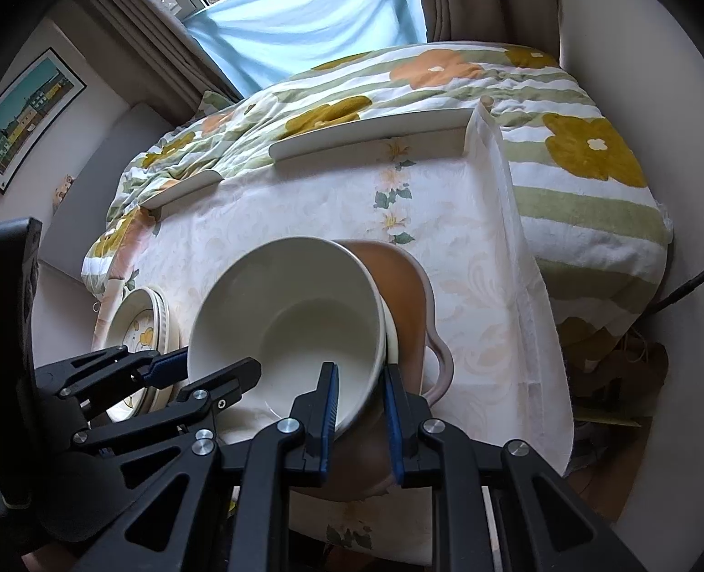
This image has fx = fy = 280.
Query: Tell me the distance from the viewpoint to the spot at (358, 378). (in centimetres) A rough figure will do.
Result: 14 cm
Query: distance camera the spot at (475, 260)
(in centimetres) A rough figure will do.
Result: 20 cm
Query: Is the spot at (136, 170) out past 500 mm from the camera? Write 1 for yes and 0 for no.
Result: 1
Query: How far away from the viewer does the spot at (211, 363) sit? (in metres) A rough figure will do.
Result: 0.14 m
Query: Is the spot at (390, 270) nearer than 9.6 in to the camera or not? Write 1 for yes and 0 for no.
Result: 1
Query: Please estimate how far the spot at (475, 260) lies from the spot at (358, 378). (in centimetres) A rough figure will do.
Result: 13 cm
